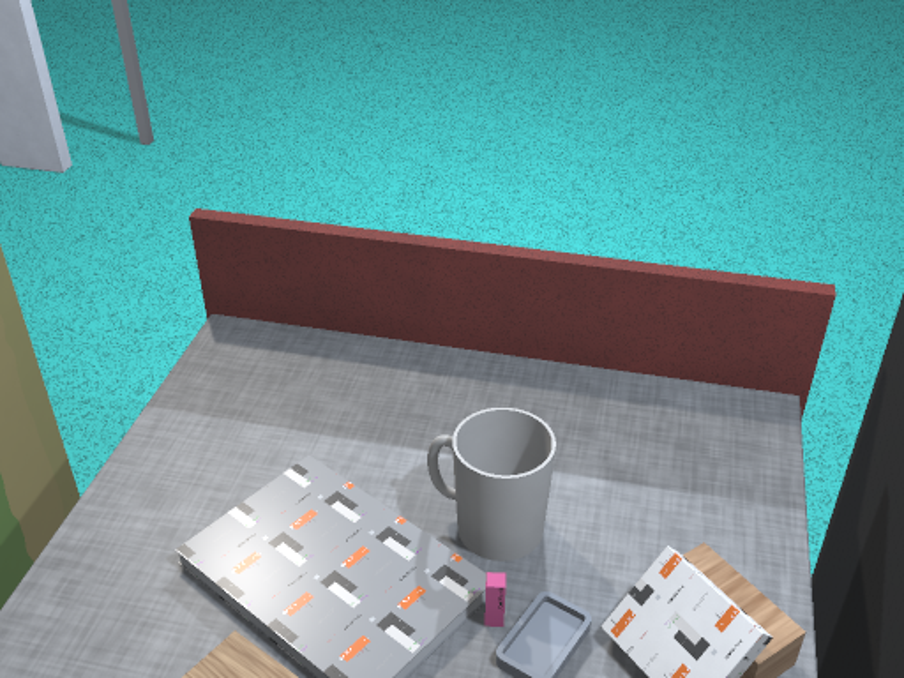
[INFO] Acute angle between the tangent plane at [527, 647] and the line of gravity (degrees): 90°
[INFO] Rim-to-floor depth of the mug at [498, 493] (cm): 11cm
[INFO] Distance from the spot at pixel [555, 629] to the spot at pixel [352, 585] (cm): 17cm
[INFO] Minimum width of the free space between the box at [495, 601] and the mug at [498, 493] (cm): 5cm
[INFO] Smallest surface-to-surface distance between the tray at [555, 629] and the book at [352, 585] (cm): 4cm
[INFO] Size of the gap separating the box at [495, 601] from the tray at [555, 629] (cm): 1cm
